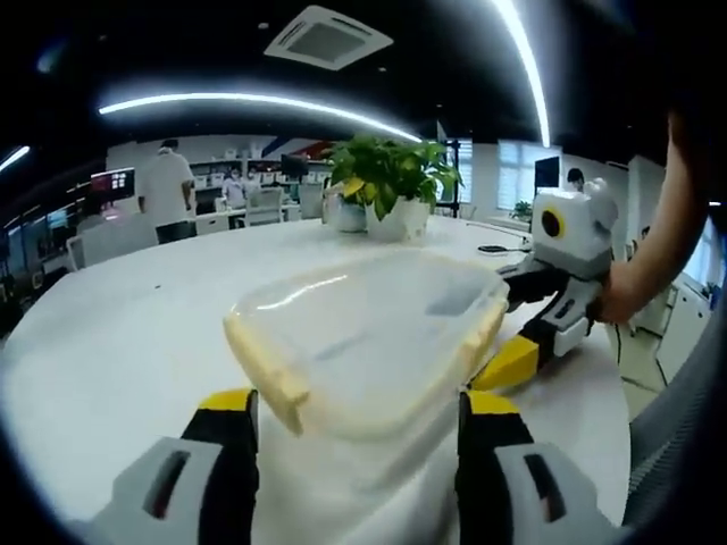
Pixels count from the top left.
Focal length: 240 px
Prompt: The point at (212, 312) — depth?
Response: 24.5 centimetres

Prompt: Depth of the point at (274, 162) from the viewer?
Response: 499.3 centimetres

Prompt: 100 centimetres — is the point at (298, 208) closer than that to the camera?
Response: no

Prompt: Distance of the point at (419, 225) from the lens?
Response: 60.4 centimetres

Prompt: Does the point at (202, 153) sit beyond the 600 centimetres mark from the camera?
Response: no

